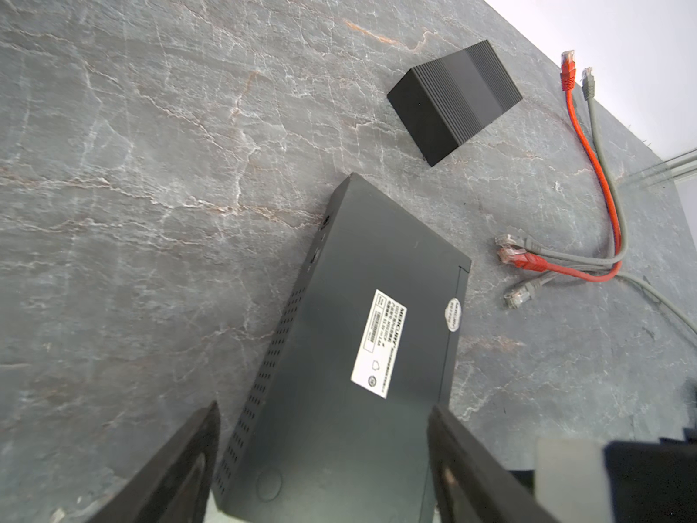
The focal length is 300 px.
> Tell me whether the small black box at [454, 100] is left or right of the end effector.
right
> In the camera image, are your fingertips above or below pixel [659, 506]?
above
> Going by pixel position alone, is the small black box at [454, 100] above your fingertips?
yes
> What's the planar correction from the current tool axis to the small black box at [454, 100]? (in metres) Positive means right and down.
[0.112, -0.087]
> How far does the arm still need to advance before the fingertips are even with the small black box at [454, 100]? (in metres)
0.197
